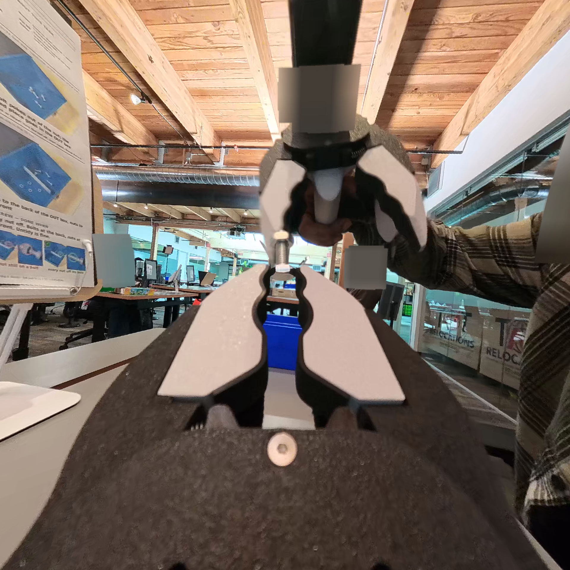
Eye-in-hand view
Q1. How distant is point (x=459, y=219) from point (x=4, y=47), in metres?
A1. The vector from point (x=4, y=47) to point (x=459, y=219) has a length of 4.732 m.

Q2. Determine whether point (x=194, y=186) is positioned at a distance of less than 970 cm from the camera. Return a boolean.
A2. True

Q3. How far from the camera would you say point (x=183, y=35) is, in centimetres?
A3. Seen from the camera, point (x=183, y=35) lies at a depth of 249.4 cm.

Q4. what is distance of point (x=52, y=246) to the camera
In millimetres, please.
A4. Seen from the camera, point (x=52, y=246) lies at a depth of 333 mm.

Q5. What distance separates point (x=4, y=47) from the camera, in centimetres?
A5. Relative to the camera, point (x=4, y=47) sits at a depth of 29.6 cm.

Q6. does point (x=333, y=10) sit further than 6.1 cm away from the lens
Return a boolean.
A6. True

